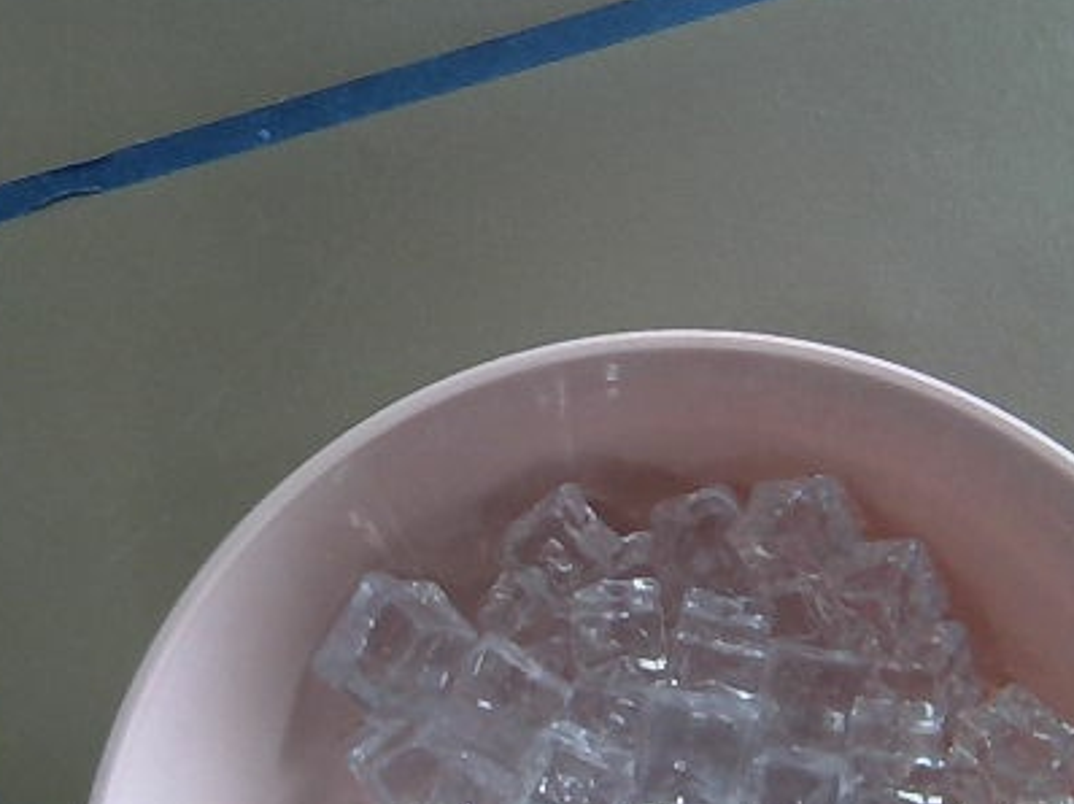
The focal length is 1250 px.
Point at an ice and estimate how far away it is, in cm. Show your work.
Pixel: (392, 651)
Edges: (361, 702), (433, 584)
Size in pixels = sqrt((433 - 361)^2 + (702 - 584)^2) = 138 px
Actual size ≈ 2.9 cm
Depth = focal length * actual size / size in pixels = 1250 * 2.9 / 138 = 26.3 cm
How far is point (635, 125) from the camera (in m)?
0.311
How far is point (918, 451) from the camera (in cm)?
21.7
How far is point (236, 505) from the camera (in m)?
0.316
